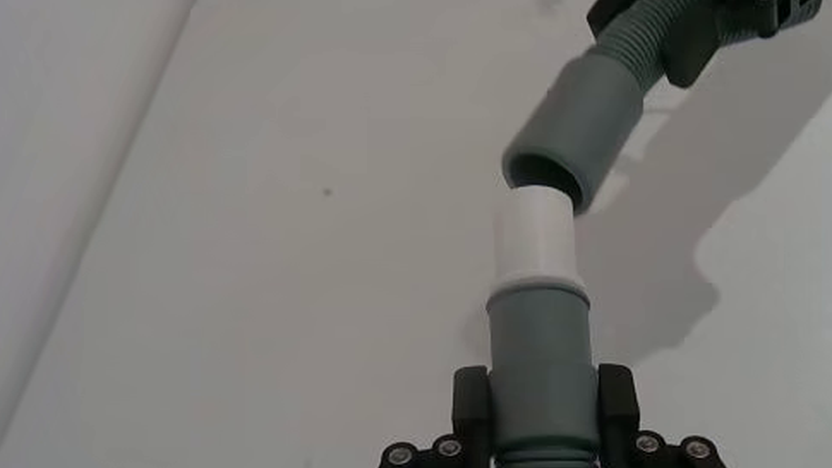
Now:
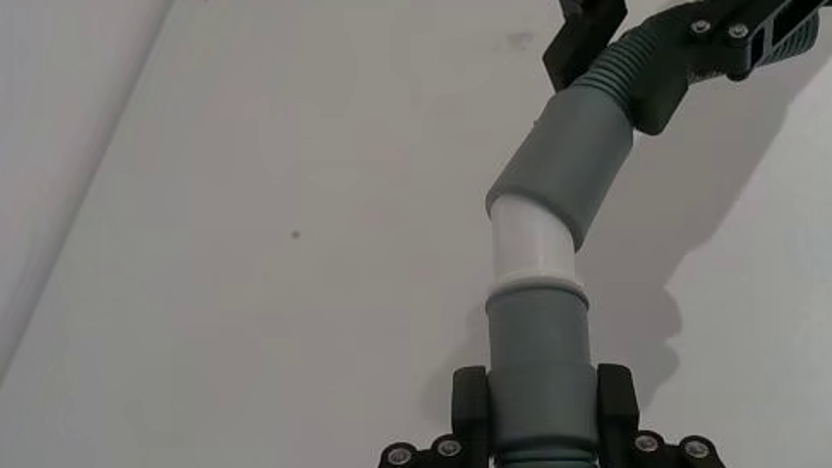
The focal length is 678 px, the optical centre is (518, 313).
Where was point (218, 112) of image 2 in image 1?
[251, 88]
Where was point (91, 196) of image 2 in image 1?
[131, 170]
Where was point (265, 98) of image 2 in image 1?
[296, 74]
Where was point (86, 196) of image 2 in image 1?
[126, 170]
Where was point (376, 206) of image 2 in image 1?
[405, 180]
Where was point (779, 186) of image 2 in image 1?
[805, 158]
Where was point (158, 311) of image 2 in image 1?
[196, 281]
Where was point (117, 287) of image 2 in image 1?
[156, 258]
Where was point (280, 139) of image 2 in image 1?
[311, 115]
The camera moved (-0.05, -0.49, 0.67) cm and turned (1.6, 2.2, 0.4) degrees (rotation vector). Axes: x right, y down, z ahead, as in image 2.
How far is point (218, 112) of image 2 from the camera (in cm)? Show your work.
In image 1: (251, 88)
Lens distortion: small
With the camera's turn undone = (251, 88) rotated by (-1.6, -2.2, -0.4) degrees = (221, 107)
Parallax in y = 107 - 112 = -5 px, too small to triangulate
Estimated depth ≈ 42.8 cm
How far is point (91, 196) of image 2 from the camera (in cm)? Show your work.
In image 1: (131, 170)
Lens distortion: small
With the camera's turn undone = (131, 170) rotated by (-1.6, -2.2, -0.4) degrees = (97, 189)
Parallax in y = 189 - 196 = -7 px, too small to triangulate
Estimated depth ≈ 39.8 cm
